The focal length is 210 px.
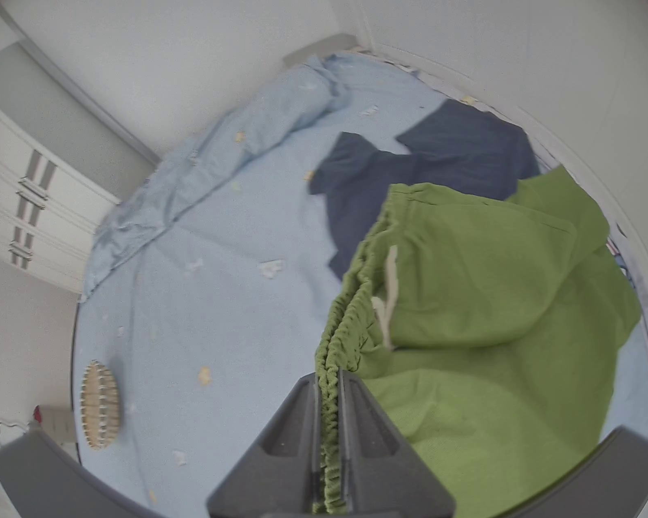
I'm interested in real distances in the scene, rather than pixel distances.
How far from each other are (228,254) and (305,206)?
18.5cm

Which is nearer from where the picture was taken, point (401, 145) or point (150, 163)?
point (401, 145)

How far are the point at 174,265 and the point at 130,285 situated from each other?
27.5 centimetres

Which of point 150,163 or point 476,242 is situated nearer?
point 476,242

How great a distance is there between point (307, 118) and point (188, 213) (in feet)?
1.38

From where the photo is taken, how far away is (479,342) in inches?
6.14

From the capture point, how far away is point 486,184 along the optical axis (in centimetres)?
27.6

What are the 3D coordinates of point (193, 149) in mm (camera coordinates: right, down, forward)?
(-414, -354, 566)

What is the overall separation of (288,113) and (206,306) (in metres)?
0.49

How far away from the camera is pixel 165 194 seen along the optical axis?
564mm

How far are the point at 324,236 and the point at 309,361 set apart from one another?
0.629 feet

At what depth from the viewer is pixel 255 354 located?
0.30 m

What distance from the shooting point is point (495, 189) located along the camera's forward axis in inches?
10.56

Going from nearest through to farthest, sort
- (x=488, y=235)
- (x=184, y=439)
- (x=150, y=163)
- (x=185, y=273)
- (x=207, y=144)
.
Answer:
(x=488, y=235)
(x=184, y=439)
(x=185, y=273)
(x=207, y=144)
(x=150, y=163)

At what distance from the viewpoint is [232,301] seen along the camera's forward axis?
1.171ft

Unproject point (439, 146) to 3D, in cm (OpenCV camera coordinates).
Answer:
(20.7, -20.5, 32.8)

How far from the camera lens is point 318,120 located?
48.9 cm

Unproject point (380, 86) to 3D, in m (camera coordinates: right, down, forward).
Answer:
(0.154, -0.468, 0.469)

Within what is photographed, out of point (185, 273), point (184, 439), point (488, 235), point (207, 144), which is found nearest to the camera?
point (488, 235)

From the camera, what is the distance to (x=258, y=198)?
0.44 meters

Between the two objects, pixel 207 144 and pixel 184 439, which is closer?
pixel 184 439

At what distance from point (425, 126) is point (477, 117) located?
0.389ft

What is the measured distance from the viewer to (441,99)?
383 mm
